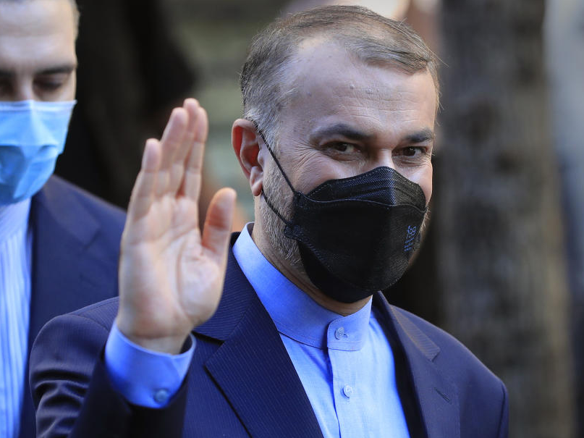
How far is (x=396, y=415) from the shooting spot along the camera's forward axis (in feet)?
16.9

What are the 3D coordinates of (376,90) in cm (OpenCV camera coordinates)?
(22, -33, 494)

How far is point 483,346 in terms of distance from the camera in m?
9.44

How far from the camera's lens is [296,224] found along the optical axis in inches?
197

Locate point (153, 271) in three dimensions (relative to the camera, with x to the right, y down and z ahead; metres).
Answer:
(-0.29, 0.11, 3.93)

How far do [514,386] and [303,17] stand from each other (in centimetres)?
435

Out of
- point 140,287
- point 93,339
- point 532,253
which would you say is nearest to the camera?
point 140,287

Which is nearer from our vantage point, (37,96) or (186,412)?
(186,412)

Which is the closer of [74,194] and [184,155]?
[184,155]

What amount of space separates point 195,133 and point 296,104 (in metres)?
1.06

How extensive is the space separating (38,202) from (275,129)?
1.84 metres

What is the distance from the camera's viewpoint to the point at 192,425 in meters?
4.46

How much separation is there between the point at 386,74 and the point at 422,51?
1.03 ft

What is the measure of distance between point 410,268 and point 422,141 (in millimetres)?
7989

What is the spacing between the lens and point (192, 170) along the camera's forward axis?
412cm

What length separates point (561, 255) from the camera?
982 cm

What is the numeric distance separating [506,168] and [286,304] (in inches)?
172

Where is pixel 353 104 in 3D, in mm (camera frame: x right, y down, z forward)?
(158, -294, 4918)

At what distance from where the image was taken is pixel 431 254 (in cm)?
1360

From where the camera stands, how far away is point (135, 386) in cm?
391

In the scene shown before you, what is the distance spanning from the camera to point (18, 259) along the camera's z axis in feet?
21.2

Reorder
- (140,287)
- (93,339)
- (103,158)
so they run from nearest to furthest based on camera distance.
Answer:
1. (140,287)
2. (93,339)
3. (103,158)

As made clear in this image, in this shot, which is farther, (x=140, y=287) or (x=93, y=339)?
(x=93, y=339)
